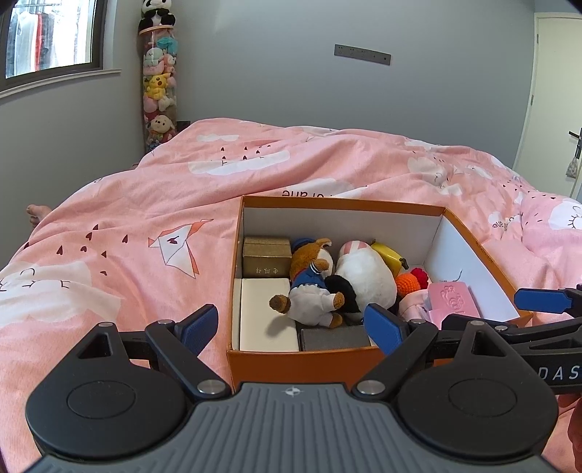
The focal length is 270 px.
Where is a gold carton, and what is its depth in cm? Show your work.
Location: (267, 256)
Opposite edges: (266, 237), (266, 277)
Size in the image = 277 - 237 = 40 px
Real size: about 5.1 cm
Distance from the camera = focal length * real size / size in the image = 270 * 5.1 / 40 = 34.4 cm
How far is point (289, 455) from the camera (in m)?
0.040
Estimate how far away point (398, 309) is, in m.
0.314
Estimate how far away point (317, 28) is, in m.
1.479
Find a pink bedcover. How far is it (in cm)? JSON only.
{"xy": [138, 254], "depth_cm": 33.6}
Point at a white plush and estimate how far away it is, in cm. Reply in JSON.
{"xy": [367, 284], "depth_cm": 28.1}
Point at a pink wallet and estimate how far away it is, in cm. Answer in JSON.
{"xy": [453, 299], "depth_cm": 26.8}
